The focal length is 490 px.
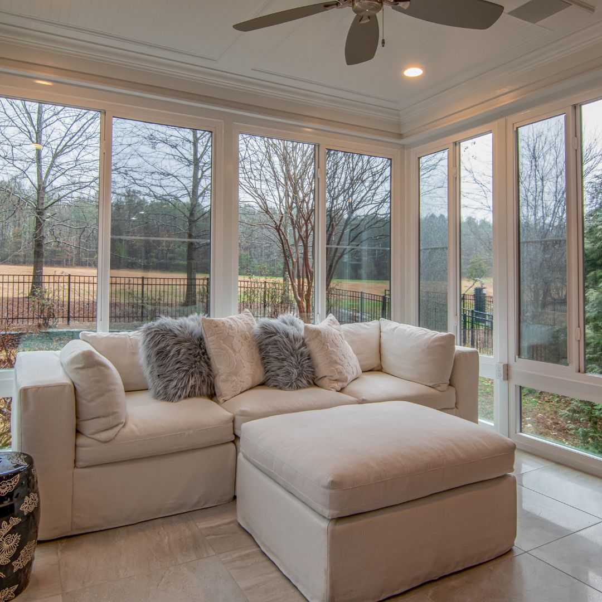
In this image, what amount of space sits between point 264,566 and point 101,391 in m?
1.07

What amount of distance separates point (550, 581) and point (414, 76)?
125 inches

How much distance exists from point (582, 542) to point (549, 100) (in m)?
2.67

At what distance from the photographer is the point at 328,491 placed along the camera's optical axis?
169cm

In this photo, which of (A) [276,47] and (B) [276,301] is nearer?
(A) [276,47]

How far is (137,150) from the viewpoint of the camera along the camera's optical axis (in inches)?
135

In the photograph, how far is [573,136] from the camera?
312 centimetres

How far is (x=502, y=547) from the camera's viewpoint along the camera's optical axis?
2.07 meters

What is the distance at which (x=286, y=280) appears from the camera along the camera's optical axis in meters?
3.99

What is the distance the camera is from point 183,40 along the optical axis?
9.87ft

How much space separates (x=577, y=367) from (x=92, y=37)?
142 inches

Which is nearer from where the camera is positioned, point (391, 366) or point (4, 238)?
point (4, 238)

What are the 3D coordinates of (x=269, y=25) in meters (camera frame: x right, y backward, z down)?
(-0.14, -2.18, -1.22)

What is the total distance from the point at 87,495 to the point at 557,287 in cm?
302

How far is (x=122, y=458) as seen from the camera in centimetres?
234

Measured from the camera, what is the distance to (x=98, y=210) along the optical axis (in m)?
3.29

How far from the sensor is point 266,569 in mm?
1982

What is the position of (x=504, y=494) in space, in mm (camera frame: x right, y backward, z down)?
(856, -2068, 814)

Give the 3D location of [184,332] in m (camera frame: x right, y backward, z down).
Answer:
(-0.70, -2.97, 0.19)

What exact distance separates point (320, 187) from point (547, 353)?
2160mm

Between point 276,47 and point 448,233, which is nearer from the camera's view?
point 276,47
